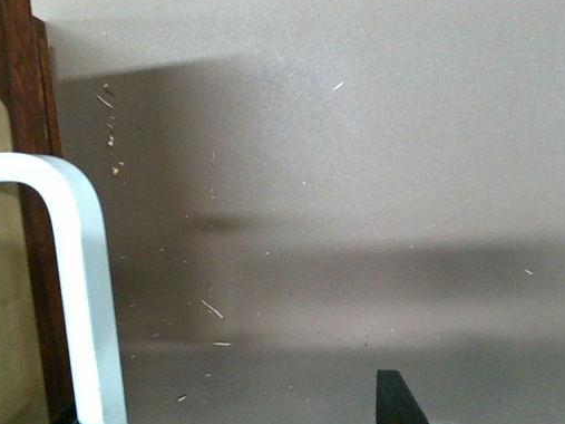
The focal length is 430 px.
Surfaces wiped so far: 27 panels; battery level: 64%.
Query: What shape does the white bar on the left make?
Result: It curves round at a bend near the top and then runs fairly straight down.
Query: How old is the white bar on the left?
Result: Can't tell from the photo.
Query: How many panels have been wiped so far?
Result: 27 panels have been wiped so far.
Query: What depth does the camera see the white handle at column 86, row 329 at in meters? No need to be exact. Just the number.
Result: 0.11
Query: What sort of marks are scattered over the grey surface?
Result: Small pale flecks and thin slivers.
